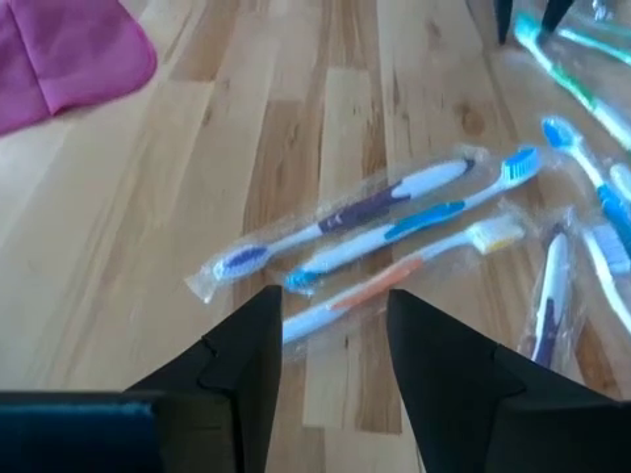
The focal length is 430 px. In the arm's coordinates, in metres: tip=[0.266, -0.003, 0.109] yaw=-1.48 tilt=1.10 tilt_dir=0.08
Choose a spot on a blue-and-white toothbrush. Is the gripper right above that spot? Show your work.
Blue-and-white toothbrush: at (564, 137)
Going straight down, the gripper lands at: (316, 441)
Error right in the picture: about 0.172 m
Error up in the picture: about 0.186 m
Picture right, in the arm's axes = (cos(yaw), sin(yaw)) = (cos(-1.48), sin(-1.48)) = (0.091, -0.996)
Picture up, in the arm's axes = (-sin(yaw), cos(yaw)) = (0.996, 0.091)
Move = error right * picture right + error up * picture up = 0.172 * (0.091, -0.996) + 0.186 * (0.996, 0.091) = (0.201, -0.154) m
Target = tip + move = (0.266, -0.003) + (0.201, -0.154) = (0.467, -0.157) m
Length of the move = sqrt(0.201^2 + (-0.154)^2) = 0.253 m
Lined up (within 0.02 m)? 0.253 >= 0.02, so no
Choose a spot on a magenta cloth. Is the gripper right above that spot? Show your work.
Magenta cloth: at (47, 57)
Going straight down, the gripper lands at: (316, 441)
Error right in the picture: about -0.212 m
Error up in the picture: about 0.278 m
Picture right, in the arm's axes = (cos(yaw), sin(yaw)) = (cos(-1.48), sin(-1.48)) = (0.091, -0.996)
Picture up, in the arm's axes = (-sin(yaw), cos(yaw)) = (0.996, 0.091)
Move = error right * picture right + error up * picture up = -0.212 * (0.091, -0.996) + 0.278 * (0.996, 0.091) = (0.258, 0.236) m
Target = tip + move = (0.266, -0.003) + (0.258, 0.236) = (0.524, 0.233) m
Length of the move = sqrt(0.258^2 + 0.236^2) = 0.350 m
Lined up (within 0.02 m)? 0.350 >= 0.02, so no
